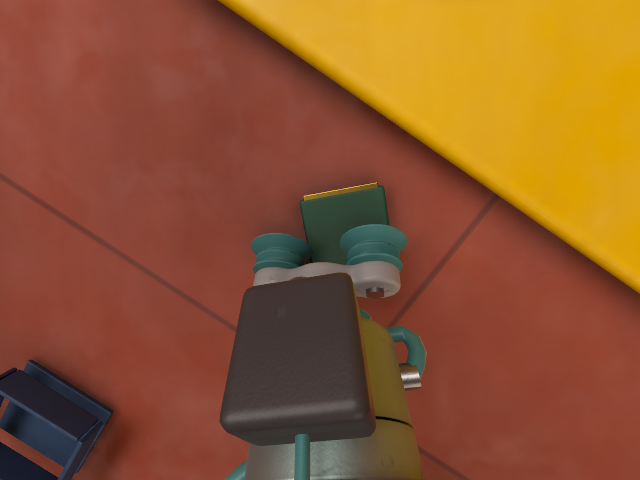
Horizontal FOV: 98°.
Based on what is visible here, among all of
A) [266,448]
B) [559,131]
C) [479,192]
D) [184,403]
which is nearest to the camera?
[266,448]

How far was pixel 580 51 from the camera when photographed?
0.117 meters

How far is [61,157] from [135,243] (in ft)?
0.214

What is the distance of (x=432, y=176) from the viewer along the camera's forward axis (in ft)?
0.488

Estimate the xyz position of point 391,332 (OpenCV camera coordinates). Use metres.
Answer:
(0.027, 0.035, 0.107)

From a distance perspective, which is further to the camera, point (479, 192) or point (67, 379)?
point (67, 379)

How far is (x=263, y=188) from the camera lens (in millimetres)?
159

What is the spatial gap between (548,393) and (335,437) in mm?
174

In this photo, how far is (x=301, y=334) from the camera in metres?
0.066

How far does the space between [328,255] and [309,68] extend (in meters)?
0.098

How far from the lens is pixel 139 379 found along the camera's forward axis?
0.192 metres

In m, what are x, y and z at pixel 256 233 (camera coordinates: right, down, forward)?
(-0.037, -0.004, 0.164)

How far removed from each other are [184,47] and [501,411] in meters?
0.278

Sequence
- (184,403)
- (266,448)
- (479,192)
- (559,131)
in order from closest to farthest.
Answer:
(266,448) < (559,131) < (479,192) < (184,403)

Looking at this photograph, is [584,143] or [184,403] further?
[184,403]

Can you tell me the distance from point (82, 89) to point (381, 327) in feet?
0.664

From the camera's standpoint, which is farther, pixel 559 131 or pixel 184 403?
pixel 184 403

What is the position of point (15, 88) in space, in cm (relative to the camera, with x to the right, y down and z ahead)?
(-17.5, -8.7, 16.1)

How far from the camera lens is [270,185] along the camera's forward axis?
15.8 centimetres

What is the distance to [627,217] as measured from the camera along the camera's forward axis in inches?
5.01

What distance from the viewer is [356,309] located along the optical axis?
0.231 feet

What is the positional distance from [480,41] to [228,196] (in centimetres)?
14.2

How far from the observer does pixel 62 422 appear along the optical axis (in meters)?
0.175
